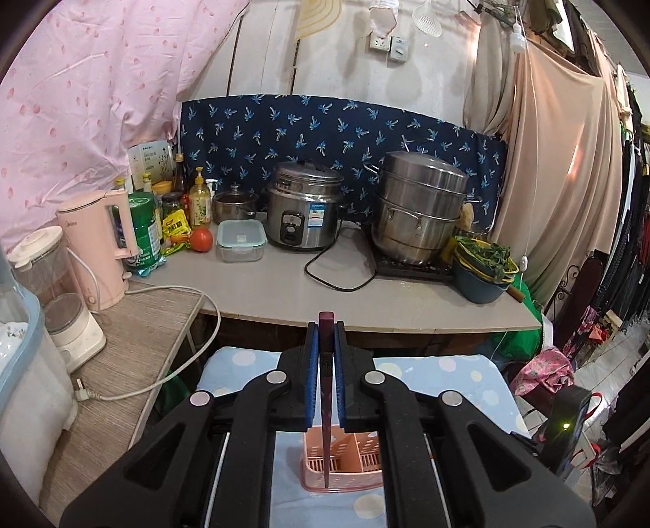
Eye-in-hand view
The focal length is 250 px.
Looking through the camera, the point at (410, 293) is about 70.1cm away.
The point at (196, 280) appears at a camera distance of 60.3cm.
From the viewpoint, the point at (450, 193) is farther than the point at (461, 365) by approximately 11.8cm.
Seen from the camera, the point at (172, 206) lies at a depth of 72.0cm.
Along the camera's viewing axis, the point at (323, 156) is 92.9cm out.
